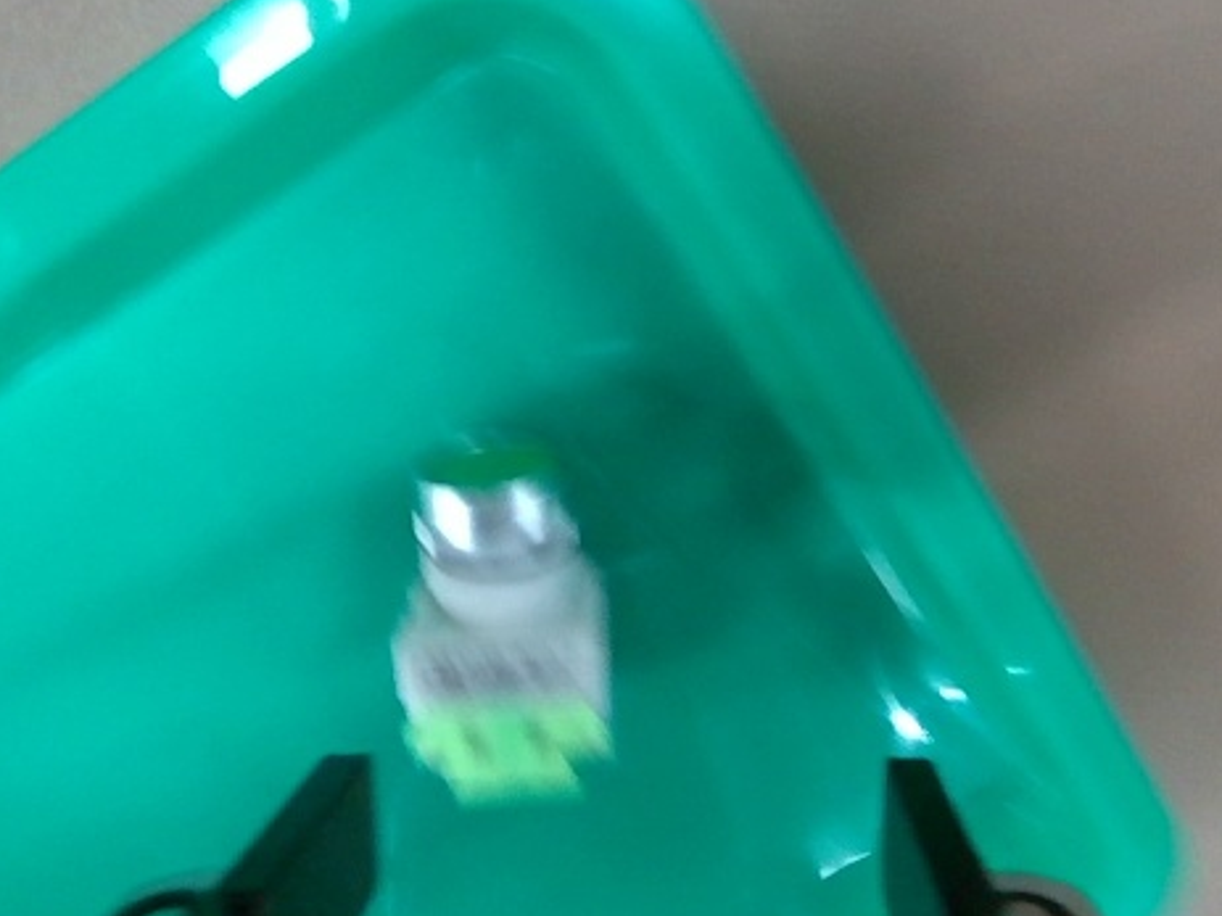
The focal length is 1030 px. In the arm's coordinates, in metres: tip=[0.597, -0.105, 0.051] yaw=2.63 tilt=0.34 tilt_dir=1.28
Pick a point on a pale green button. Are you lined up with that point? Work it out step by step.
Pale green button: at (497, 621)
Spot straight below the gripper: (623, 585)
Gap right in the picture ≈ -0.023 m
Gap up in the picture ≈ 0.010 m (measured parallel to the ground, though from here the point appears below the landing spot)
Picture right, in the arm's axes = (cos(yaw), sin(yaw)) = (cos(2.63), sin(2.63)) = (-0.872, 0.490)
Picture up, in the arm's axes = (-sin(yaw), cos(yaw)) = (-0.490, -0.872)
Move = gap right * picture right + gap up * picture up = -0.023 * (-0.872, 0.490) + 0.010 * (-0.490, -0.872) = (0.015, -0.020) m
Goal = tip + move = (0.597, -0.105) + (0.015, -0.020) = (0.612, -0.125) m
Length of the move = sqrt(0.015^2 + (-0.020)^2) = 0.025 m
Lined up (within 0.02 m)? 0.025 >= 0.02, so no
